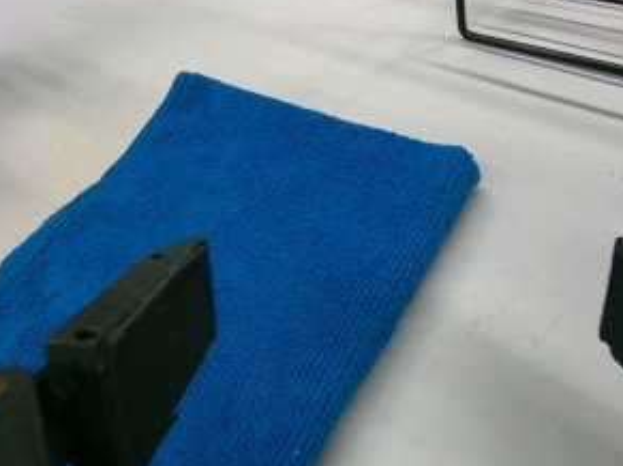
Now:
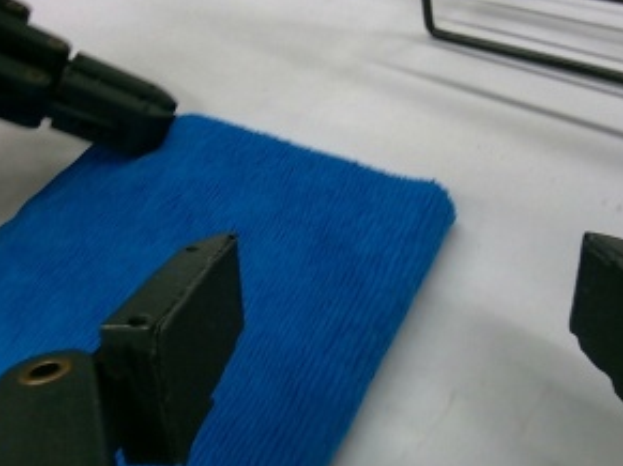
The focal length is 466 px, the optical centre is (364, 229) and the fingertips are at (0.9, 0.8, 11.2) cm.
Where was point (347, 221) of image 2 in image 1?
[388, 180]
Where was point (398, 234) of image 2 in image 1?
[430, 190]
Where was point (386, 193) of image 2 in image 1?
[420, 156]
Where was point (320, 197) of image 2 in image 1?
[364, 161]
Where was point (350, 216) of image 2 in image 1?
[390, 176]
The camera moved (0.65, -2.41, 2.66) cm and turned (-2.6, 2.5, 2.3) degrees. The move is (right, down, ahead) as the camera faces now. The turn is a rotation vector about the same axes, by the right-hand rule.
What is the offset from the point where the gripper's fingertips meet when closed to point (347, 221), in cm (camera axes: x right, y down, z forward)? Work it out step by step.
In image 1: (388, 180)
Lens distortion: small
With the camera's turn undone = (388, 180) rotated by (2.6, -2.5, -2.3) degrees = (365, 158)
Disparity in y = 158 - 221 = -63 px
Pixels from centre = 158 - 229 = -71 px
Depth = (focal length * move down - pixels from centre * move ahead) / disparity = (466 * (-2.41) - (-71) * 2.66) / (-63) = (-1123.06 - (-188.86)) / (-63) = -934.2 / (-63) = 14.8 cm
Right of the camera = (x - centre x) * depth / focal length = (347 - 364) * 14.8 / 466 = -0.5 cm
Down from the camera = (y - centre y) * depth / focal length = (221 - 229) * 14.8 / 466 = -0.3 cm
Offset = (right, down, depth) - fingertips = (-0.5, -0.3, 14.8) - (0.9, 0.8, 11.2) = (-1.4, -1.1, 3.6) cm
If I closed now, would that point be between the fingertips? no
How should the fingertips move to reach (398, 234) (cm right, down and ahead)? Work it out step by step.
In image 1: (430, 190)
Lens distortion: small
With the camera's turn undone = (430, 190) rotated by (2.6, -2.5, -2.3) degrees = (408, 167)
Disparity in y = 167 - 234 = -67 px
Pixels from centre = 167 - 229 = -62 px
Depth = (focal length * move down - pixels from centre * move ahead) / disparity = (466 * (-2.41) - (-62) * 2.66) / (-67) = (-1123.06 - (-164.92)) / (-67) = -958.14 / (-67) = 14.3 cm
Right of the camera = (x - centre x) * depth / focal length = (398 - 364) * 14.3 / 466 = 1.0 cm
Down from the camera = (y - centre y) * depth / focal length = (234 - 229) * 14.3 / 466 = 0.2 cm
Offset = (right, down, depth) - fingertips = (1.0, 0.2, 14.3) - (0.9, 0.8, 11.2) = (0.1, -0.6, 3.1) cm
If I closed now, would that point be between the fingertips? no
